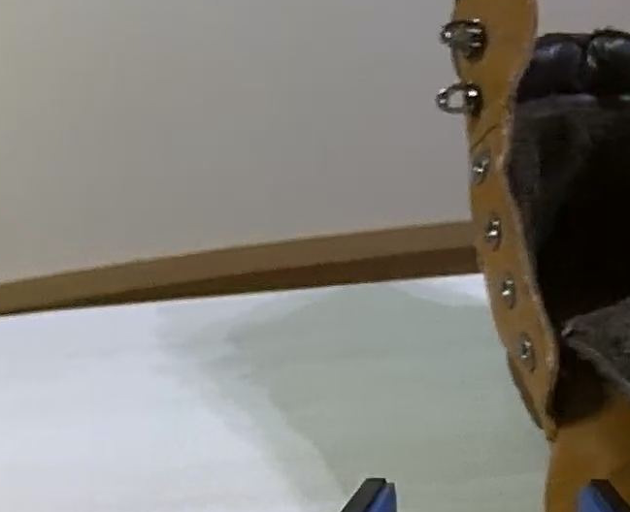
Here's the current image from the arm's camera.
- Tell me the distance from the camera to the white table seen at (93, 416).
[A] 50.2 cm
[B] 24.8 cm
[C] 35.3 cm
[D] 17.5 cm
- [C] 35.3 cm
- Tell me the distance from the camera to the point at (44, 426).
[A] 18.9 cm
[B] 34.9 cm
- [B] 34.9 cm
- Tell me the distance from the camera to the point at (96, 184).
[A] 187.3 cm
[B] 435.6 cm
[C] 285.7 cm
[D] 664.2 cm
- [A] 187.3 cm
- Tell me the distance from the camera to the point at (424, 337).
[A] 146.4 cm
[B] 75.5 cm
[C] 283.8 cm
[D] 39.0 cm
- [D] 39.0 cm
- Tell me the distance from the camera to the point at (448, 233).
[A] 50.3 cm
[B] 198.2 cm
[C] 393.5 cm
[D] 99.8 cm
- [B] 198.2 cm
